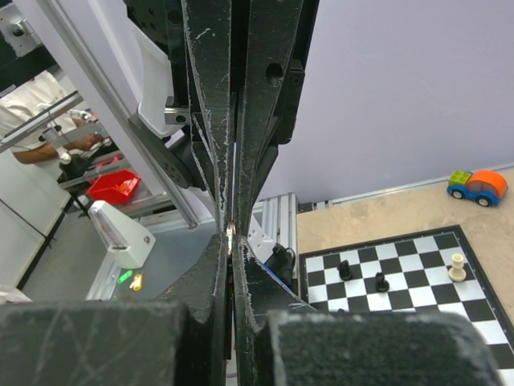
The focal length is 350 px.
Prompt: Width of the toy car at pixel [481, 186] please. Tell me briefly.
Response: The toy car at pixel [481, 186] is approximately 0.064m in width.

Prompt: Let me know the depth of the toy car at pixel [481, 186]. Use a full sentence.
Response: The photo places the toy car at pixel [481, 186] at a depth of 0.684m.

